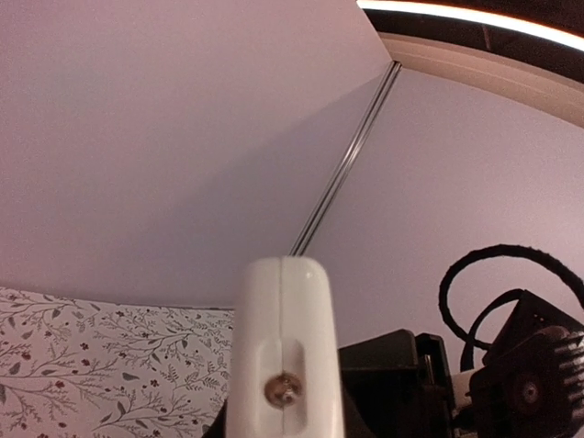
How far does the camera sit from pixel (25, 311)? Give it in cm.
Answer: Roughly 40.7 cm
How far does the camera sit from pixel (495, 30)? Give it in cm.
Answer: Roughly 188.0 cm
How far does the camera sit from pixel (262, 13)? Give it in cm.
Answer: Roughly 55.5 cm
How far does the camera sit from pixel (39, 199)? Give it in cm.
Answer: Roughly 42.7 cm
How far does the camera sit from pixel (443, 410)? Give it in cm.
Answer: Roughly 12.1 cm
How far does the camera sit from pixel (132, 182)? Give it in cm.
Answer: Roughly 54.7 cm
